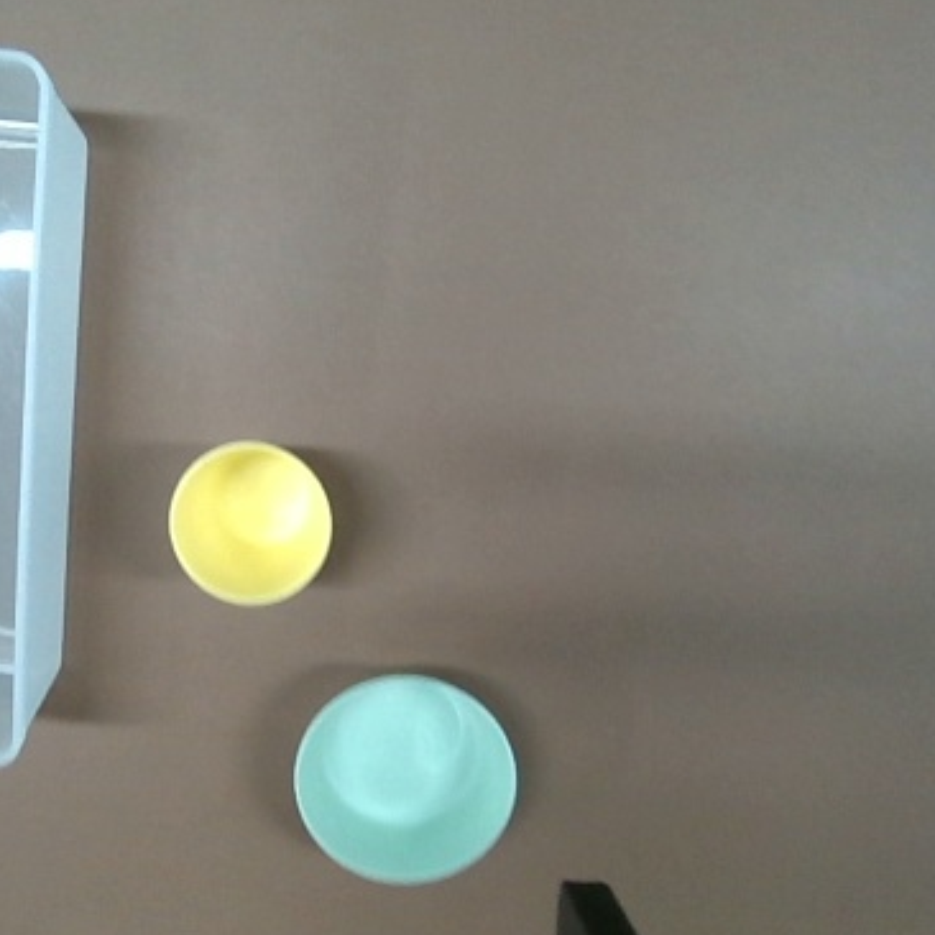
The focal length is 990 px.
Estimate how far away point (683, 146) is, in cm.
50.8
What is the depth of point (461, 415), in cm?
53.9
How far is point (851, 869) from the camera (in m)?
0.59
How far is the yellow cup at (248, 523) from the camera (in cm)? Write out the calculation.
Real size ~ 8.7 cm
Endpoints: (169, 523), (330, 523)
Size in the image = 330 - 169 = 161 px
Depth = focal length * real size / size in the image = 990 * 8.7 / 161 = 53.5 cm
